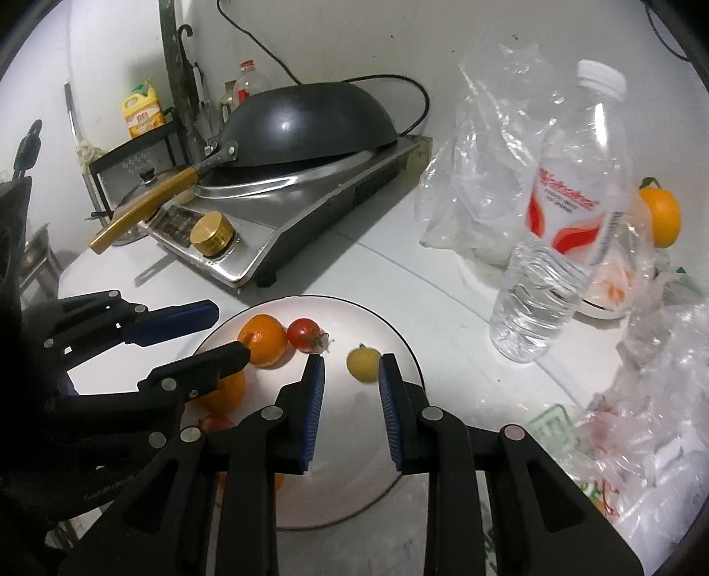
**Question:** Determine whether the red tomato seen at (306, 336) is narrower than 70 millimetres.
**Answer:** Yes.

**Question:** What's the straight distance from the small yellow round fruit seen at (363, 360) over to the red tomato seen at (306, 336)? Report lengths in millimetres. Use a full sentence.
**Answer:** Between the small yellow round fruit seen at (363, 360) and the red tomato seen at (306, 336), the distance is 49 millimetres.

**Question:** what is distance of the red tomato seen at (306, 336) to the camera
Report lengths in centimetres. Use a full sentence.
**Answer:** The red tomato seen at (306, 336) sits 20.1 centimetres from the camera.

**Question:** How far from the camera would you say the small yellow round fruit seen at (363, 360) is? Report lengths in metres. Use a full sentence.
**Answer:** The depth of the small yellow round fruit seen at (363, 360) is 0.178 metres.

